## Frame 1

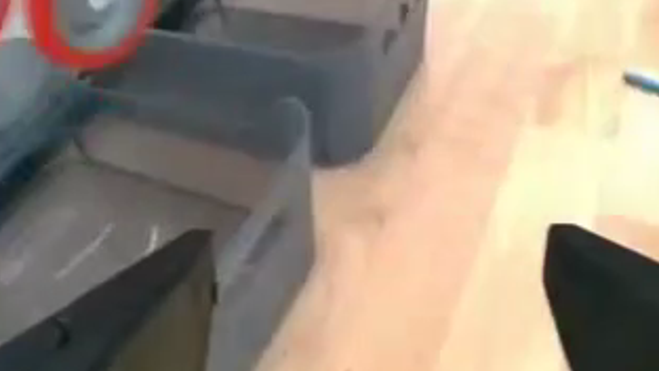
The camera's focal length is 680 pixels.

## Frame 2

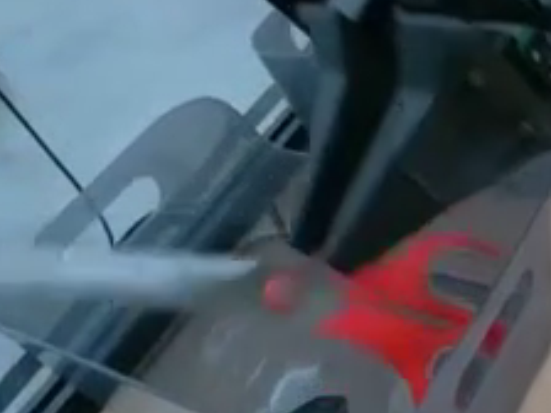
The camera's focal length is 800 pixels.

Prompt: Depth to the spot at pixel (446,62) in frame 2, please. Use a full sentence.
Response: The distance between the lens and the spot at pixel (446,62) in frame 2 is 8.4 inches.

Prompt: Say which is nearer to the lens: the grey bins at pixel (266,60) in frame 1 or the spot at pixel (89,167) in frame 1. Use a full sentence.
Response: Of the two, the grey bins at pixel (266,60) in frame 1 and the spot at pixel (89,167) in frame 1, the one nearest the camera is the grey bins at pixel (266,60) in frame 1.

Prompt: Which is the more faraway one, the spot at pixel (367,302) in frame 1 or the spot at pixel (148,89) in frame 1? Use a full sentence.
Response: Measured from the camera, the farther of the spot at pixel (367,302) in frame 1 and the spot at pixel (148,89) in frame 1 is the spot at pixel (148,89) in frame 1.

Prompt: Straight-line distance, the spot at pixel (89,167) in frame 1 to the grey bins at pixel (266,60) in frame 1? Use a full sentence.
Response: The distance from the spot at pixel (89,167) in frame 1 to the grey bins at pixel (266,60) in frame 1 is 5.7 inches.

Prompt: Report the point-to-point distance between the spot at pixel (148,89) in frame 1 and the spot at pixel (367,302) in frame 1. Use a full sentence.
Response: Going straight from the spot at pixel (148,89) in frame 1 to the spot at pixel (367,302) in frame 1 covers 6.6 inches.

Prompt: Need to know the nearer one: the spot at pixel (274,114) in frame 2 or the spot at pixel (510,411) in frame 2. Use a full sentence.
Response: Comparing how far the spot at pixel (274,114) in frame 2 and the spot at pixel (510,411) in frame 2 are from the camera, the nearer is the spot at pixel (510,411) in frame 2.

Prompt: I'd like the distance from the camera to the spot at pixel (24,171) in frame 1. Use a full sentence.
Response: Measured from the camera, the spot at pixel (24,171) in frame 1 is 15.0 inches away.

